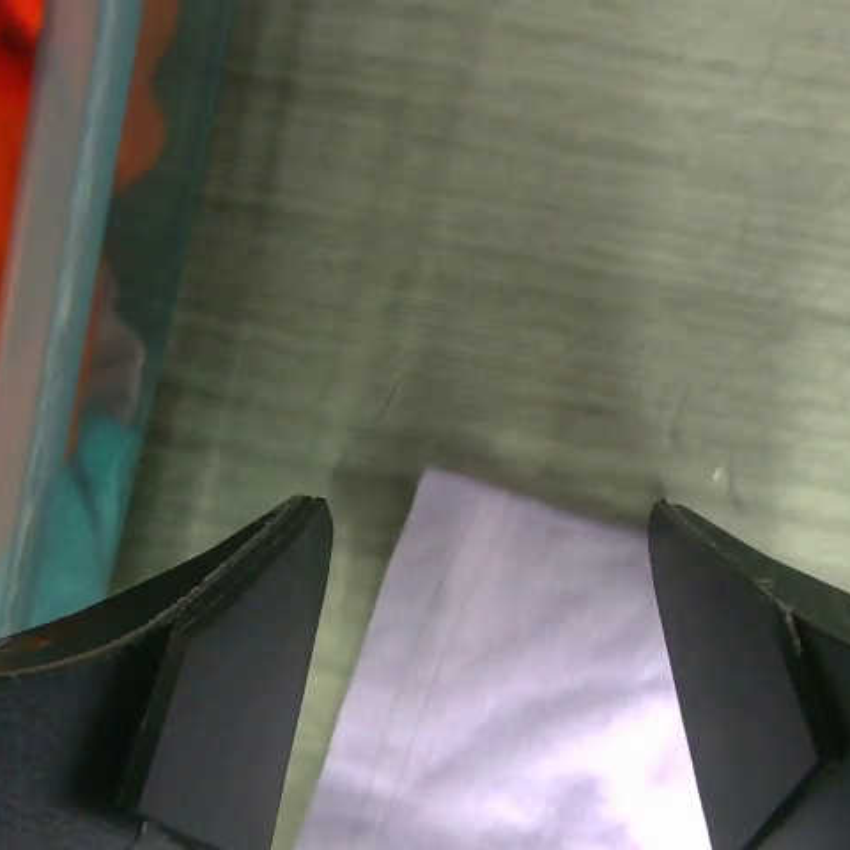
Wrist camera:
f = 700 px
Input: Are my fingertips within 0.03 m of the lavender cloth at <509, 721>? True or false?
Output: false
